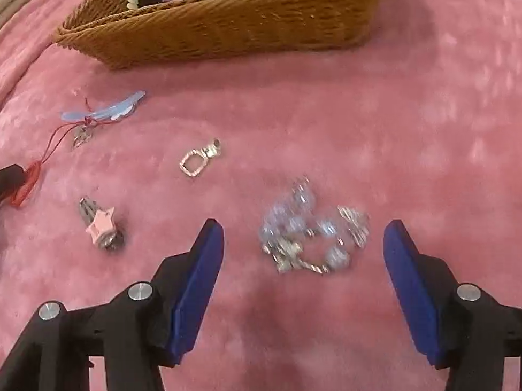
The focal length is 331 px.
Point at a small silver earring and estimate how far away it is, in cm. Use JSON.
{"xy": [199, 160], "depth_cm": 17.8}
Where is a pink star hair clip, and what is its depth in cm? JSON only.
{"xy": [99, 223], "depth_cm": 14.9}
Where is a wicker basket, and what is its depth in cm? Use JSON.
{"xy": [254, 15], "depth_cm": 19.1}
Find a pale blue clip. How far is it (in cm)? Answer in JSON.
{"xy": [110, 112], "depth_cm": 22.2}
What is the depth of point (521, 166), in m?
0.14
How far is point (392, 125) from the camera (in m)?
0.17
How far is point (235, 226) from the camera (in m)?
0.15
